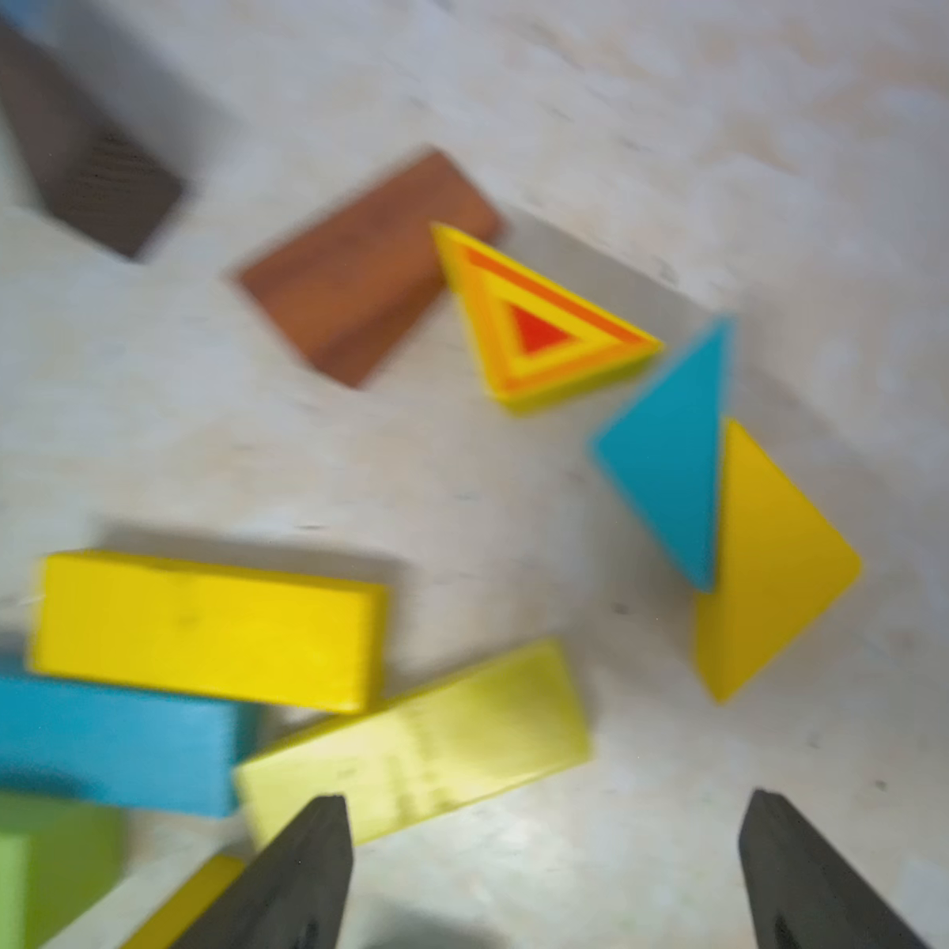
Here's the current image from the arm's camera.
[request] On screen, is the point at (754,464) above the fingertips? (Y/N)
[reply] Y
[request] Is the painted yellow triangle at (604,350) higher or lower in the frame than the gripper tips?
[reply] higher
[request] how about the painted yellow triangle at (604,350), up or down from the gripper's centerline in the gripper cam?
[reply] up
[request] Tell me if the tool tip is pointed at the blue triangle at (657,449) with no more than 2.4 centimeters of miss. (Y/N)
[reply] N
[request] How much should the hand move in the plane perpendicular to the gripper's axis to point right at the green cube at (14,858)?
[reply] 12.8 centimeters left, 3.8 centimeters down
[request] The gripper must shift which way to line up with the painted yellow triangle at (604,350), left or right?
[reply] right
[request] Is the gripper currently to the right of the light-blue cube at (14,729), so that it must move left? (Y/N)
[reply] Y
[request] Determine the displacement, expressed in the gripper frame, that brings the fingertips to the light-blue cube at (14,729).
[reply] 14.4 centimeters left, 2.5 centimeters down, 3.8 centimeters forward
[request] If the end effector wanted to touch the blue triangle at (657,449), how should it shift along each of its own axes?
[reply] 2.2 centimeters right, 4.7 centimeters up, 4.3 centimeters forward
